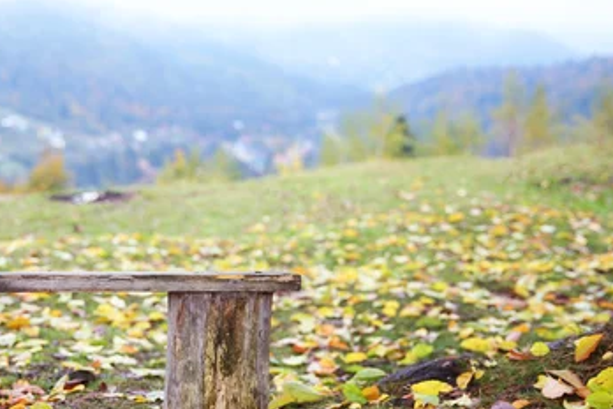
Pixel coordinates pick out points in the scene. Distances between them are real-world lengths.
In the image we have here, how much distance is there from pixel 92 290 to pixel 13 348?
2.31 m

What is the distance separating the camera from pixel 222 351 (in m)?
3.12

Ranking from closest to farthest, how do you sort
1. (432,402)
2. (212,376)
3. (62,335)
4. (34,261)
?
(212,376) < (432,402) < (62,335) < (34,261)

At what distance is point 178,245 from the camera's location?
31.1ft

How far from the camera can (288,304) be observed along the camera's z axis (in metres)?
6.48

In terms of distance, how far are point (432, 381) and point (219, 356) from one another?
1264mm

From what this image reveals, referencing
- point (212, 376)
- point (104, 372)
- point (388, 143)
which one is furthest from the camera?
point (388, 143)

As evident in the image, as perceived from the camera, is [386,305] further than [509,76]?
No

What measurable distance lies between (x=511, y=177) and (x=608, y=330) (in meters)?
9.91

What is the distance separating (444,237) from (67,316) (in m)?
4.66

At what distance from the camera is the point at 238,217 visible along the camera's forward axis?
11831 mm

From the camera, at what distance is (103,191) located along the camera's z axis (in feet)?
47.4

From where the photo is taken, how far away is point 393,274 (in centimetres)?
734

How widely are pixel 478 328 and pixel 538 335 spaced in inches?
18.4

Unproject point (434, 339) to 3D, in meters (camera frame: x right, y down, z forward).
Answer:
(0.82, 0.88, 5.26)

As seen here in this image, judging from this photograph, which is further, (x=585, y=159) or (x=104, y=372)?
(x=585, y=159)

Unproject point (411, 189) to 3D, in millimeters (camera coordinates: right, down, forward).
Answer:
(1680, -245, 12997)

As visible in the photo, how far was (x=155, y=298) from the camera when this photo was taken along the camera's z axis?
257 inches

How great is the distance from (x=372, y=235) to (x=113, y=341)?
4495mm

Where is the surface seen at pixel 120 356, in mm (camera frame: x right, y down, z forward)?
(-1184, 973, 4918)

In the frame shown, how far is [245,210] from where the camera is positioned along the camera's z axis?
12.4 m

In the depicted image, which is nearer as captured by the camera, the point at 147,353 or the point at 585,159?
the point at 147,353

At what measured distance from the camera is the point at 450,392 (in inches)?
155
